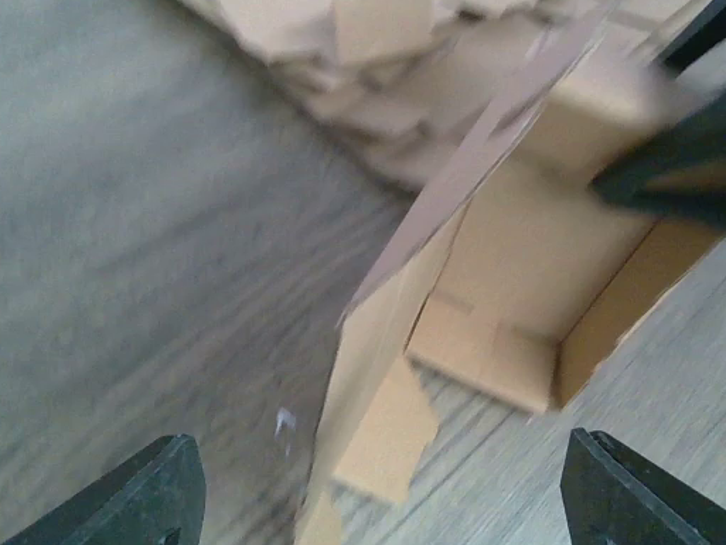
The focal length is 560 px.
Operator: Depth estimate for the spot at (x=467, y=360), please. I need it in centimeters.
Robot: about 32.8 centimetres
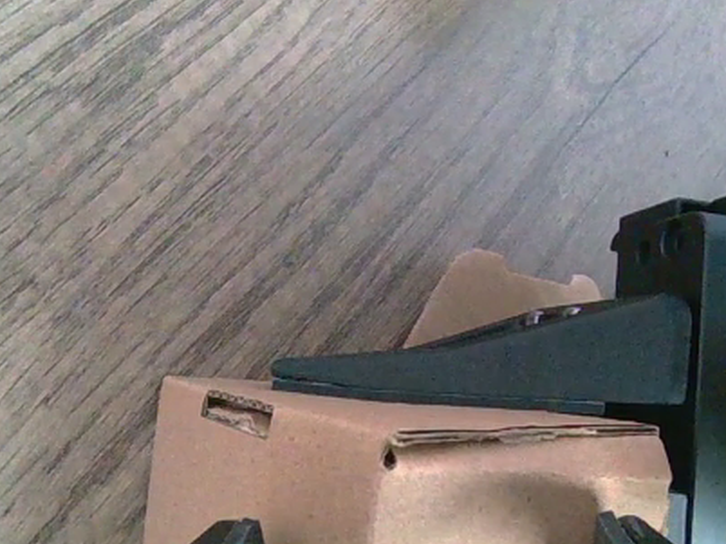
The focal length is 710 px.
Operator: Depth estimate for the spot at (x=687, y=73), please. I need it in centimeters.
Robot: about 25.8 centimetres
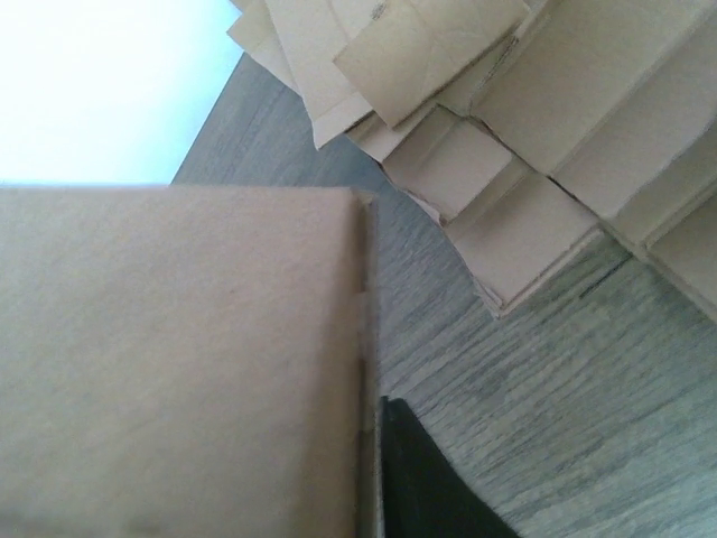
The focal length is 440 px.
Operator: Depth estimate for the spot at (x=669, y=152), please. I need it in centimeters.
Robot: about 14.7 centimetres
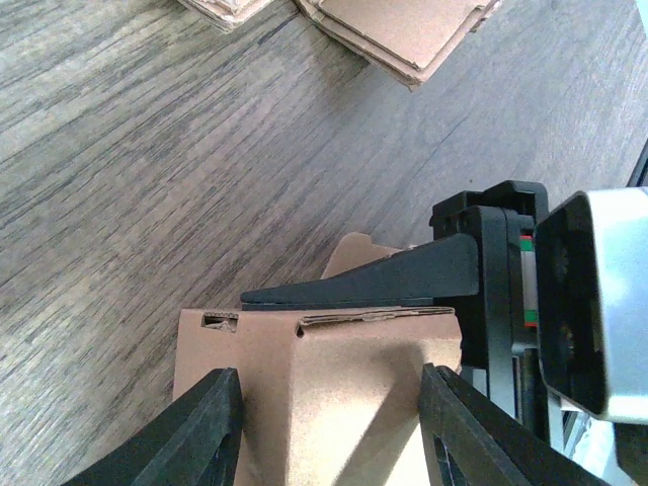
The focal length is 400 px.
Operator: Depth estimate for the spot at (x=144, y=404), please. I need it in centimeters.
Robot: about 14.7 centimetres
